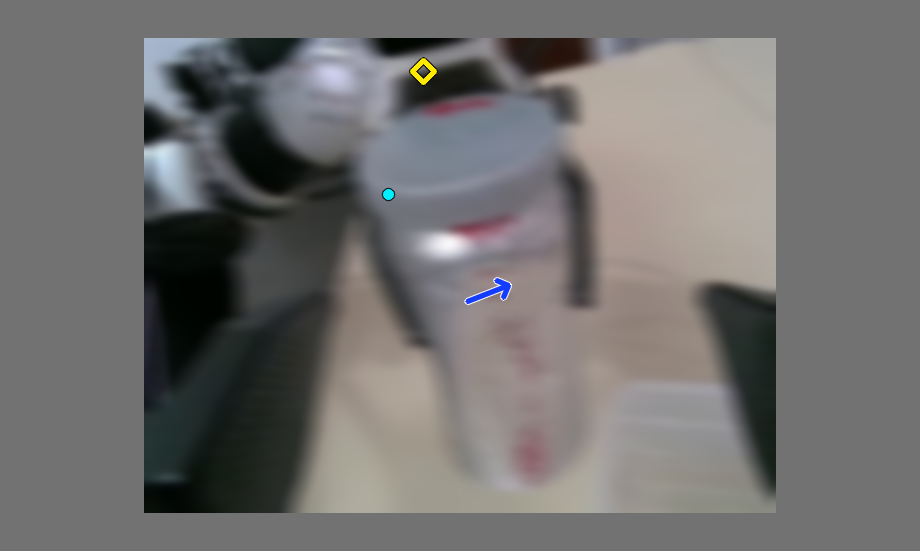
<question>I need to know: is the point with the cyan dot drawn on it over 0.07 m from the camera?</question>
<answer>yes</answer>
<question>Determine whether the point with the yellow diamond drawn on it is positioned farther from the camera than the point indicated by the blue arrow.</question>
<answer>yes</answer>
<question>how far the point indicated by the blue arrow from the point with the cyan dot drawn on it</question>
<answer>approximately 0.032 m</answer>
